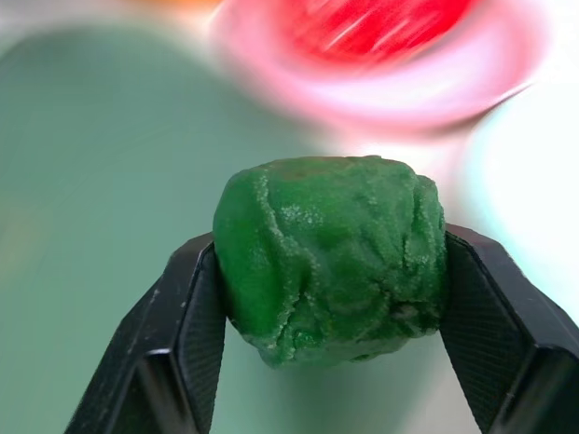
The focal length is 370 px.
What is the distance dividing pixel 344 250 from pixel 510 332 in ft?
0.10

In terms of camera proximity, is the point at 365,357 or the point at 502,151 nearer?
the point at 365,357

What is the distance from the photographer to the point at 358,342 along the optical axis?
0.245 ft

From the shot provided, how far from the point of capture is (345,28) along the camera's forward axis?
25.3 centimetres

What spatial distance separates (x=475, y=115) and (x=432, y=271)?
170mm

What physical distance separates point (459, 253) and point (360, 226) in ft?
0.08

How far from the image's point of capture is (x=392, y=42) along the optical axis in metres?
0.25

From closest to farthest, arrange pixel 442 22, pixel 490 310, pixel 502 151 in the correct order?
pixel 490 310
pixel 502 151
pixel 442 22

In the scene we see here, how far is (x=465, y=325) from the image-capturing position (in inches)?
2.95

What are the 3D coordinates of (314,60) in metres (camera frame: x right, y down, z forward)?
(0.017, -0.107, 0.249)

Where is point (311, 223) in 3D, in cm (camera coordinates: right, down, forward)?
(0.4, 0.1, 7.0)

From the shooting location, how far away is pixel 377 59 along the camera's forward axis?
0.24m

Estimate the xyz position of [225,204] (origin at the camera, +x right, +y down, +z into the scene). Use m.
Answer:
(-0.014, -0.003, 0.080)

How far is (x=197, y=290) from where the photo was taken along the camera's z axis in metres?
0.07

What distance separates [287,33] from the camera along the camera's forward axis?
0.858ft

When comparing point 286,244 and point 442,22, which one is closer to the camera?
point 286,244

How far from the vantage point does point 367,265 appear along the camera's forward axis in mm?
69

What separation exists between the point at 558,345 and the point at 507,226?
0.443 feet

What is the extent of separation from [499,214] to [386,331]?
0.13 meters

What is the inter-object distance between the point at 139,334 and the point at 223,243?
0.03 meters

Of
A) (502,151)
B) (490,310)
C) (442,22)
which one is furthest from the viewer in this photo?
(442,22)

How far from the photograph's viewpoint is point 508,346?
0.203 ft

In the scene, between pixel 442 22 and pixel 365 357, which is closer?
pixel 365 357
